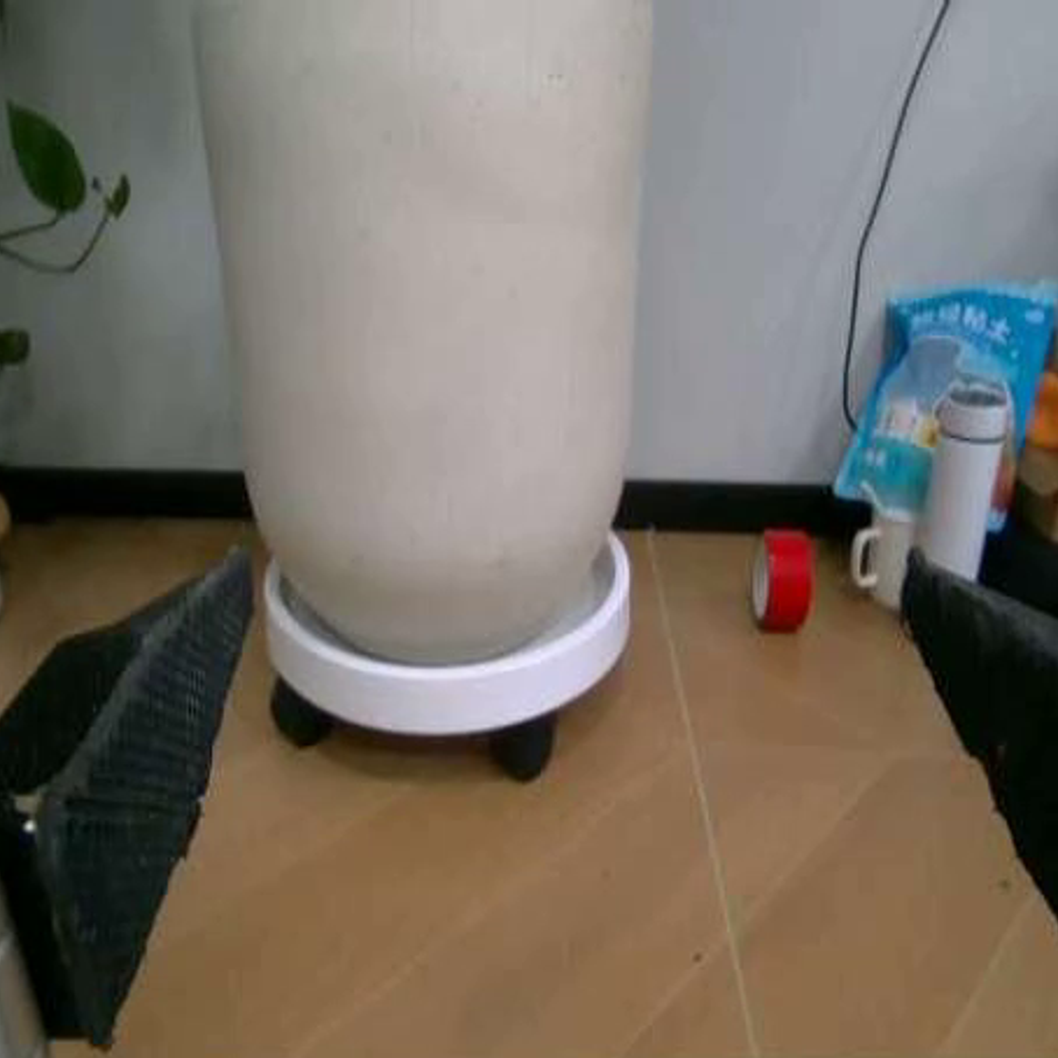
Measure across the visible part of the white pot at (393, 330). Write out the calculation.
Physical size ~ 34.0 cm
Opposite edges: (234, 330), (632, 330)
Size in the image = 632 - 234 = 398 px
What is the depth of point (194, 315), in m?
1.12
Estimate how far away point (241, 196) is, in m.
0.58
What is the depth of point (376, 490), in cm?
60.0
